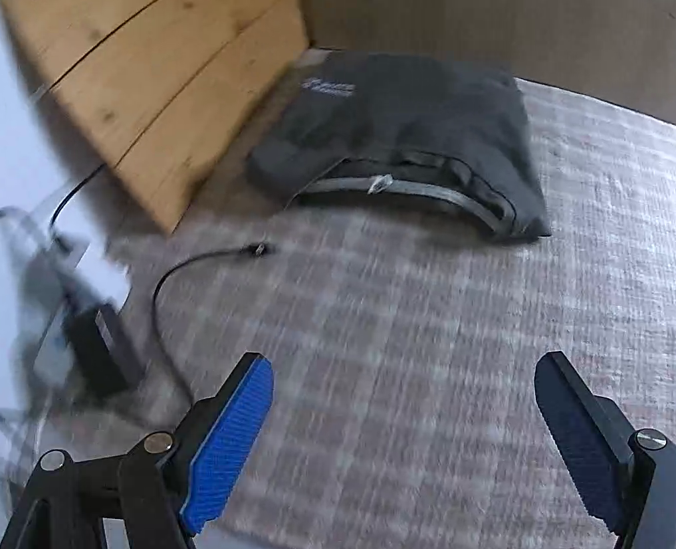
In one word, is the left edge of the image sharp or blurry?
Blurry
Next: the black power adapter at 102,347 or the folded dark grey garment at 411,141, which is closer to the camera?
black power adapter
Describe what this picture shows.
A dark grey folded fabric item lies on a checked surface near wooden panels, with black cables to the left and two gripper fingers in the foreground.
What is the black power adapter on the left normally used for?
It is used to supply electricity from a wall socket to a device.
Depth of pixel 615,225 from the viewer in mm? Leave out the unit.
328
